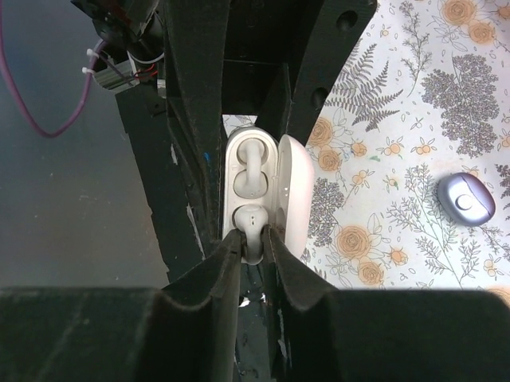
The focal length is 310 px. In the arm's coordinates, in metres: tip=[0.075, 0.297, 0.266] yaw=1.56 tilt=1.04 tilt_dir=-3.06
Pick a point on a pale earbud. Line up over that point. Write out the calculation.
Pale earbud: at (250, 223)
Spot straight below the gripper: (252, 234)
Gap right in the image ≈ 0.000 m
Gap up in the image ≈ 0.005 m
Image right, in the arm's axes = (cos(yaw), sin(yaw)) = (cos(1.56), sin(1.56)) = (0.011, 1.000)
Image up, in the arm's axes = (-sin(yaw), cos(yaw)) = (-1.000, 0.011)
Move = gap right · image right + gap up · image up = 0.000 · (0.011, 1.000) + 0.005 · (-1.000, 0.011) = (-0.005, 0.000) m
New position = tip + move = (0.075, 0.297) + (-0.005, 0.000) = (0.070, 0.297) m
Length of the move = √((-0.005)² + 0.000²) = 0.005 m
Lined up already (within 0.02 m)? 0.005 < 0.02, so yes
